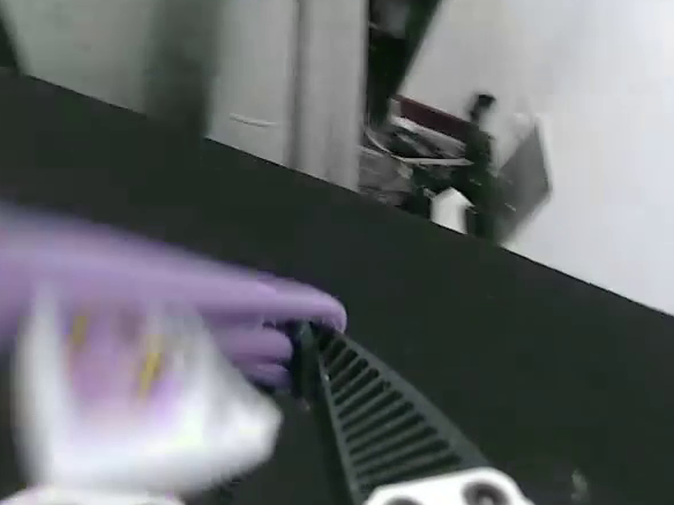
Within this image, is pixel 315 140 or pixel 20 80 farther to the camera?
pixel 315 140

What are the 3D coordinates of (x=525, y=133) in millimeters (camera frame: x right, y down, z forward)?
(526, -333, 1478)

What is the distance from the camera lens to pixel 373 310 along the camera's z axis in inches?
13.98

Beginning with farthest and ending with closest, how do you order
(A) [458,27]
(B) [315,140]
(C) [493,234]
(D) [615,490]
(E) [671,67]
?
(A) [458,27] > (C) [493,234] > (E) [671,67] > (B) [315,140] > (D) [615,490]

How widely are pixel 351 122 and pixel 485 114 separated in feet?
4.350

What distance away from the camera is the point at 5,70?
1.347 feet

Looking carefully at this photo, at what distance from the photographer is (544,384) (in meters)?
0.358

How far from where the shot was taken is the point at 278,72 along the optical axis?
1.550 feet

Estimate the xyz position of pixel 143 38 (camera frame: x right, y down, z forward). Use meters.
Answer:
(-0.161, -0.178, 0.433)

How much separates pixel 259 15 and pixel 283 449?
338mm

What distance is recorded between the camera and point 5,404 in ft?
0.847

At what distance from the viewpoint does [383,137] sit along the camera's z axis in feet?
5.699

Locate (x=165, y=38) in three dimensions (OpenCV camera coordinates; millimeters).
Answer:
(-144, -180, 437)

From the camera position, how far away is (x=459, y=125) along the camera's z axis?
1.826 m

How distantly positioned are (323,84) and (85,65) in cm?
21.0

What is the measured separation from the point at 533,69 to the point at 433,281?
141.6 cm

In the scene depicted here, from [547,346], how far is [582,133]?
0.948 meters

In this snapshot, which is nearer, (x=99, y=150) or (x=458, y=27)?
(x=99, y=150)

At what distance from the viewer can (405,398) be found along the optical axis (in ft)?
0.346

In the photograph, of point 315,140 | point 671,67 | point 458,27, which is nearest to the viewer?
point 315,140

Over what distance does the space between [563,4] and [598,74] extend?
0.380 meters

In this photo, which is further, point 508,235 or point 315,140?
point 508,235

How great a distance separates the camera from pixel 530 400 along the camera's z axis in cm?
34.7
